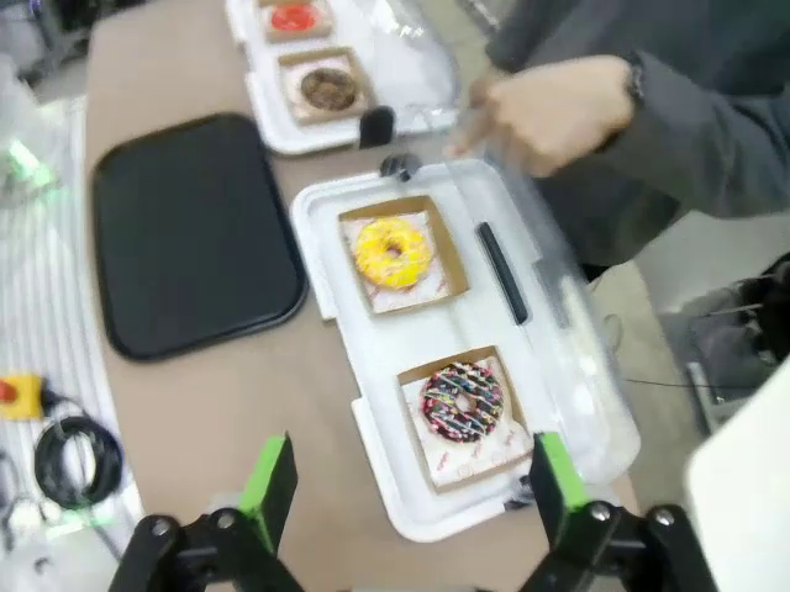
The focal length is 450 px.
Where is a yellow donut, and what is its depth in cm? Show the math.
Position in the image: (393, 255)
Opposite edges: (365, 227), (418, 280)
Span in the image = sqrt((418 - 365)^2 + (280 - 227)^2) = 75 px
True span ≈ 9.1 cm
Depth = focal length * true span / span in the image = 450 * 9.1 / 75 = 54.6 cm
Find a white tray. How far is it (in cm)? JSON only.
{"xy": [385, 344], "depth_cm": 52.4}
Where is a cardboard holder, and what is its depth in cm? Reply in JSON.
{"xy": [415, 204], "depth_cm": 57.5}
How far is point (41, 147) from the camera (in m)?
0.64
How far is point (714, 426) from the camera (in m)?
1.40
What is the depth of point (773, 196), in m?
0.32
